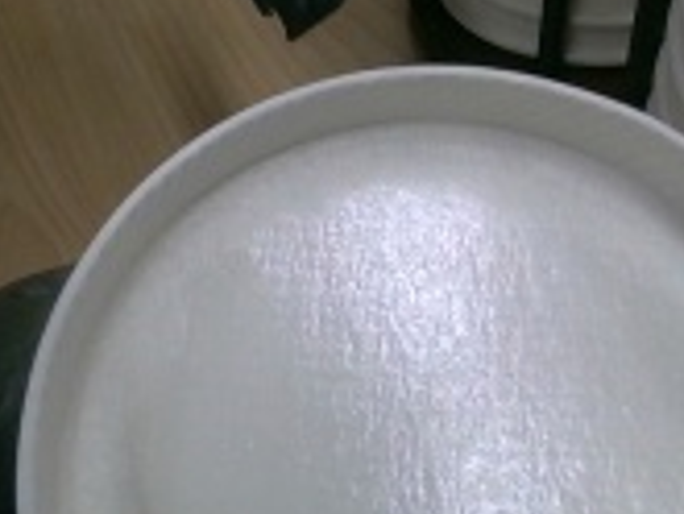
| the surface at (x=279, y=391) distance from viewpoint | 3.0 in |
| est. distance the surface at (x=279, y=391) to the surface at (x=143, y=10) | 9.5 in |
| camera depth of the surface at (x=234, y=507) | 2.9 in |
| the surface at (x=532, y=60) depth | 9.5 in |
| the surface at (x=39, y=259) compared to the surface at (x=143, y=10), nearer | the surface at (x=39, y=259) |
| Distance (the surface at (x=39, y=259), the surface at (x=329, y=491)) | 7.6 in |
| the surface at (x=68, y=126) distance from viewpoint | 10.7 in |
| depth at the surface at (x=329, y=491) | 2.9 in |
